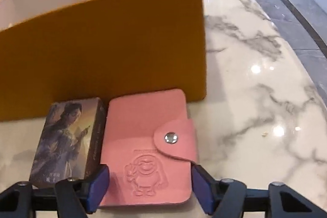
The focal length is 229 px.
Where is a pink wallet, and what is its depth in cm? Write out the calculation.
Pixel: (148, 149)
Opposite edges: (102, 149), (196, 145)
Span in pixels = sqrt((196 - 102)^2 + (149 - 145)^2) = 94 px
Real span ≈ 7.6 cm
Distance from the camera = focal length * real span / span in pixels = 229 * 7.6 / 94 = 18.5 cm
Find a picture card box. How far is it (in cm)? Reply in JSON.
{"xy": [66, 138], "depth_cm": 19.1}
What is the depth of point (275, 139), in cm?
17.7
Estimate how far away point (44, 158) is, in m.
0.18
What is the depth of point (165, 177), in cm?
15.9
